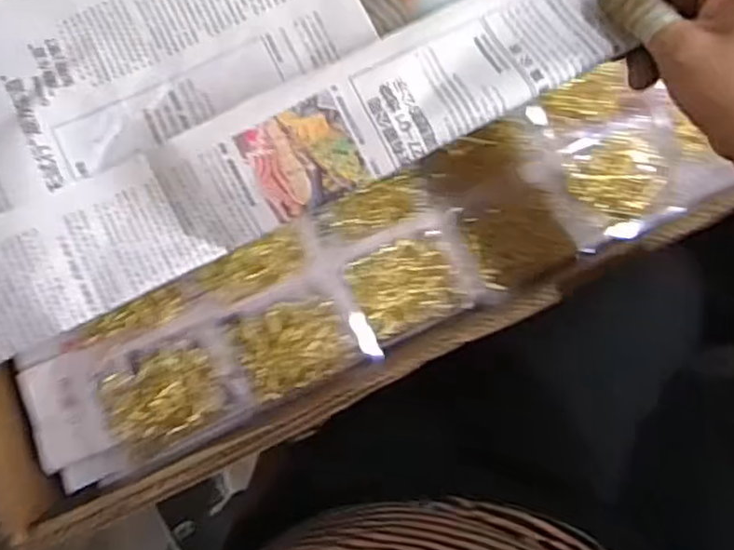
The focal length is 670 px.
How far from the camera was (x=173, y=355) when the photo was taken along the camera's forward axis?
1.383ft

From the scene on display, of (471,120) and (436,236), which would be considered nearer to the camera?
(471,120)

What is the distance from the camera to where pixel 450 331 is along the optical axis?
42.6cm

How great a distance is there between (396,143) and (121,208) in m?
0.15

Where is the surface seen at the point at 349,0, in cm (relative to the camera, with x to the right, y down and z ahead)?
(-1.0, -15.4, 35.8)

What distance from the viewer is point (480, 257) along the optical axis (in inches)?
17.98

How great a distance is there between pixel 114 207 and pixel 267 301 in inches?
5.13

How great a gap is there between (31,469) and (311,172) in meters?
0.26

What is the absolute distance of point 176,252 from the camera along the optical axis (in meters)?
0.35

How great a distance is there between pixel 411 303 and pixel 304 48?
177 millimetres

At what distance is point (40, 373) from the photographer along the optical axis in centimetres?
42.2

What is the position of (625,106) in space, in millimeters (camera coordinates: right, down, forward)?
(178, -120, 477)

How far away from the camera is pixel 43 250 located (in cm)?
33.0

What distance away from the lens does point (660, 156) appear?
469 millimetres

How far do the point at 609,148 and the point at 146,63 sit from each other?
1.022ft

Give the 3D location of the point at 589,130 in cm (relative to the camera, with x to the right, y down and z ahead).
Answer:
(15.3, -10.3, 47.8)

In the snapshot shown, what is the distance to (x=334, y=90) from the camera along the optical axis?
1.117 ft

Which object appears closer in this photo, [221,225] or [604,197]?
[221,225]

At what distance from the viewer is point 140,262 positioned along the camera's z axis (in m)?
0.35

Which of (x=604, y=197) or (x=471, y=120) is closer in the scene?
(x=471, y=120)

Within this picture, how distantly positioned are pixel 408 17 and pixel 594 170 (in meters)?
0.19
